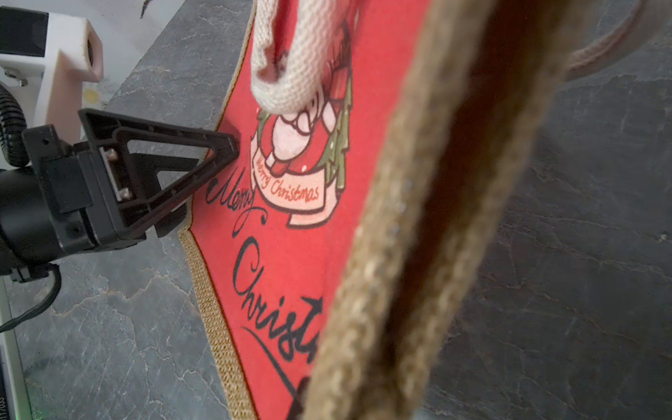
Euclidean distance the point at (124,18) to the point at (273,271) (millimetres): 518
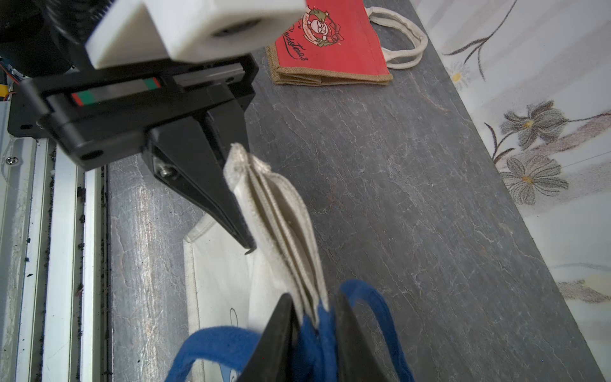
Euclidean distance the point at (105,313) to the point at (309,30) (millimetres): 522
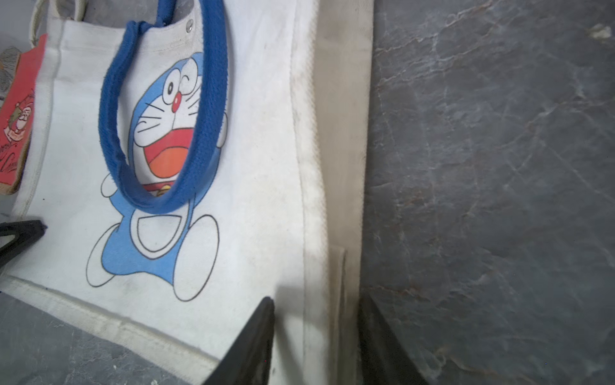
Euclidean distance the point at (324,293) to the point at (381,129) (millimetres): 83
